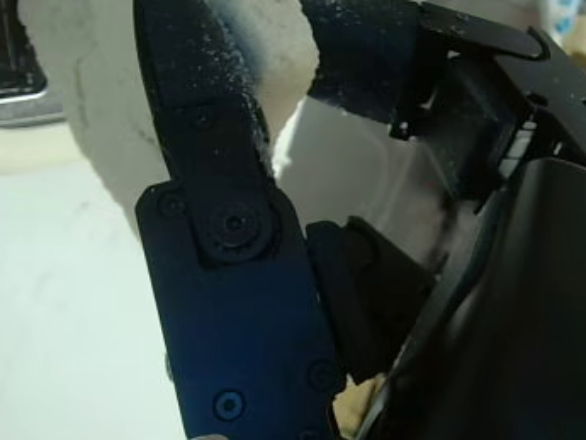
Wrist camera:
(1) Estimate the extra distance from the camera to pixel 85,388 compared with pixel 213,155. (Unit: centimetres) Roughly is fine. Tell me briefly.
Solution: Looks like 43 cm.
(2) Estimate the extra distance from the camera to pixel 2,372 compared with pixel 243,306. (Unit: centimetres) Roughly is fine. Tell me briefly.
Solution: Looks like 36 cm.
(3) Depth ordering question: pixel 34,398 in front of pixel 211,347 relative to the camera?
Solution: No.
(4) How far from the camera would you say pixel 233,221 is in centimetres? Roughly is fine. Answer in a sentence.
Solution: It's 8 cm away.
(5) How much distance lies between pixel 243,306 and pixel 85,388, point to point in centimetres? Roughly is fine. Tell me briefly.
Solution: Straight line: 50 cm.
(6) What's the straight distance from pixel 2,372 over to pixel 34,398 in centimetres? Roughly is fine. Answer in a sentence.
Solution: It's about 5 cm.
